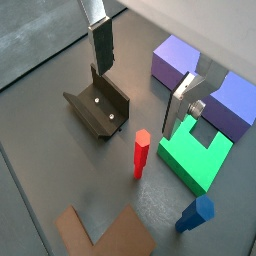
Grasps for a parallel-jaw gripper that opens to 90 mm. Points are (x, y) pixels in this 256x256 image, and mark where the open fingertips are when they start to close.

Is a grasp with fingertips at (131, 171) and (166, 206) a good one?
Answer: No

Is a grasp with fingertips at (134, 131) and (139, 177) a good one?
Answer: Yes

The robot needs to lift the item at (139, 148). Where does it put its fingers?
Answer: [[127, 148], [154, 155]]

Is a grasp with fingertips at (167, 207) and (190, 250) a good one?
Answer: No

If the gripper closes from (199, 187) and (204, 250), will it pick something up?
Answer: Yes

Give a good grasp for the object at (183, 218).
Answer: [[184, 195], [206, 237]]

